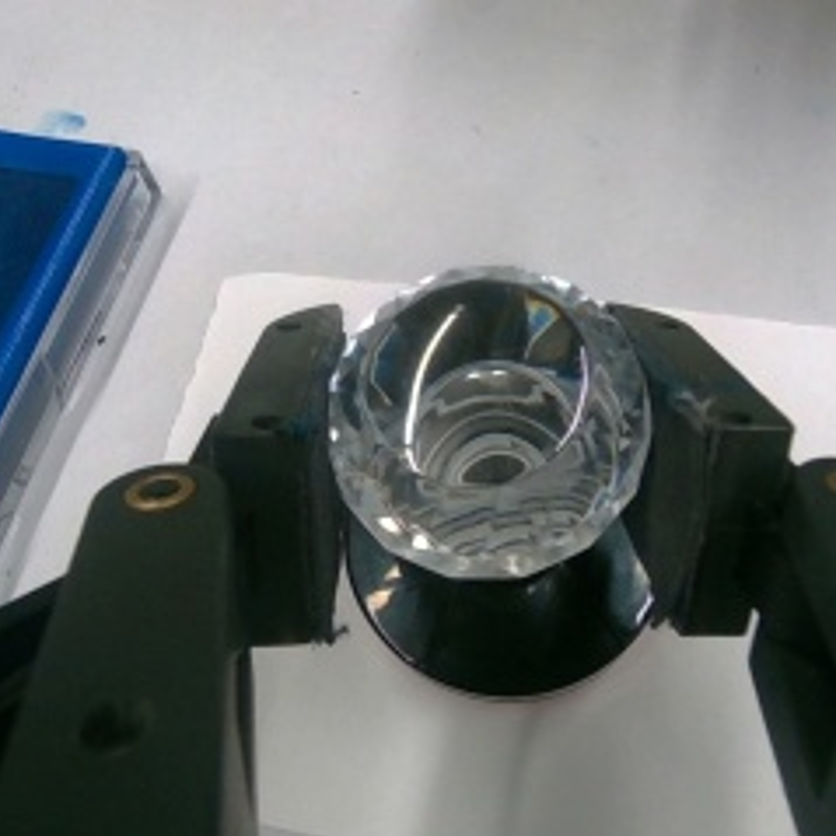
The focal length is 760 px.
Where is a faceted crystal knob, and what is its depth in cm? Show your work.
Pixel: (487, 386)
Opposite edges: (334, 436), (644, 412)
Size in the image = √((644 − 334)² + (436 − 412)²) = 311 px
True size ≈ 3.8 cm
Depth = focal length × true size ÷ size in the image = 760 × 3.8 ÷ 311 = 9.3 cm
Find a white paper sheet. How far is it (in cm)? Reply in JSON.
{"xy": [393, 760], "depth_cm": 12.5}
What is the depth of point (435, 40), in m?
0.187
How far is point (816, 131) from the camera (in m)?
0.168
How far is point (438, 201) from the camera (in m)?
0.168
